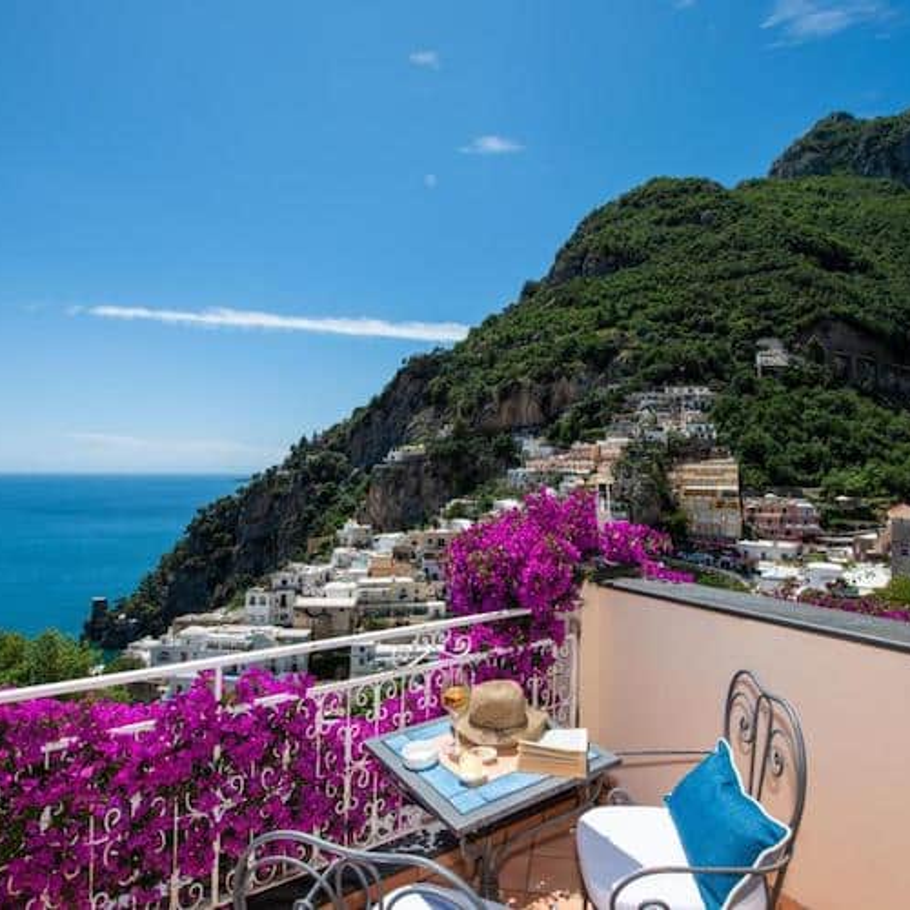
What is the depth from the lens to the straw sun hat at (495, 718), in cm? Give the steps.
Edge pixels: (453, 719), (548, 718)
Physical size parallel to the image plane ~ 25.6 cm
Size in pixels = sqrt((548 - 453)**2 + (719 - 718)**2) = 95 px
Focal length ~ 640 px
Depth = focal length * physical size / size in pixels = 640 * 25.6 / 95 = 172.5 cm
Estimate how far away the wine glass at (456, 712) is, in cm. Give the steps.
Edge pixels: (456, 683), (452, 758)
Physical size parallel to the image plane ~ 21.4 cm
Size in pixels = sqrt((456 - 452)**2 + (758 - 683)**2) = 75 px
Depth = focal length * physical size / size in pixels = 640 * 21.4 / 75 = 182.6 cm
